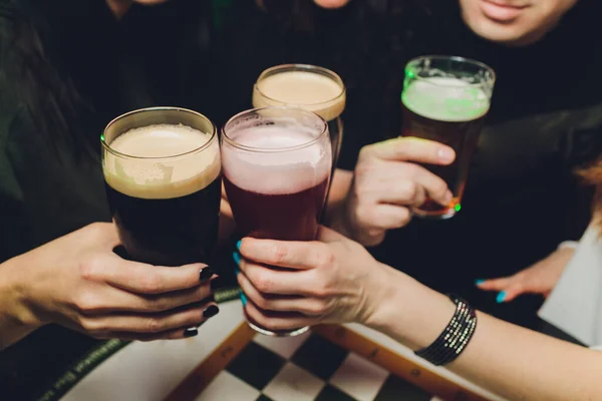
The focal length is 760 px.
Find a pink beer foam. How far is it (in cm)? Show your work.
Location: (276, 161)
Edges: (222, 160), (331, 158)
Apparent size = sqrt((331 - 222)**2 + (160 - 158)**2) = 109 px
Actual size ~ 7.6 cm
Distance from the camera = focal length * actual size / apparent size = 760 * 7.6 / 109 = 53.0 cm
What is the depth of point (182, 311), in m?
0.540
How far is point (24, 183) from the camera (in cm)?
71.0
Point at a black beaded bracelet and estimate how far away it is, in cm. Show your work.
Location: (452, 335)
Edges: (433, 364), (470, 307)
Apparent size = sqrt((470 - 433)**2 + (364 - 307)**2) = 68 px
Actual size ~ 5.4 cm
Distance from the camera = focal length * actual size / apparent size = 760 * 5.4 / 68 = 60.4 cm
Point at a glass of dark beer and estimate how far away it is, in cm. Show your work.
Location: (277, 175)
Edges: (275, 107), (281, 336)
Apparent size = sqrt((281 - 275)**2 + (336 - 107)**2) = 229 px
Actual size ~ 16.3 cm
Distance from the camera = focal length * actual size / apparent size = 760 * 16.3 / 229 = 54.1 cm
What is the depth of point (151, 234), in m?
0.517
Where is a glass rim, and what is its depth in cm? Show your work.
Location: (160, 157)
Edges: (100, 137), (217, 130)
Apparent size = sqrt((217 - 100)**2 + (137 - 130)**2) = 117 px
Actual size ~ 8.1 cm
Distance from the camera = focal length * actual size / apparent size = 760 * 8.1 / 117 = 52.6 cm
